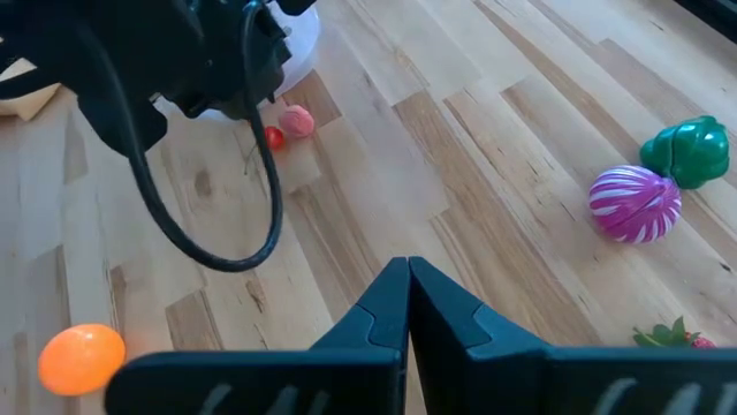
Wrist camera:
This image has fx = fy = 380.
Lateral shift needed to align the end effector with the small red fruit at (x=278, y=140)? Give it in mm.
104mm left

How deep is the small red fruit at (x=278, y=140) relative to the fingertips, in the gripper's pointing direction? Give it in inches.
10.8in

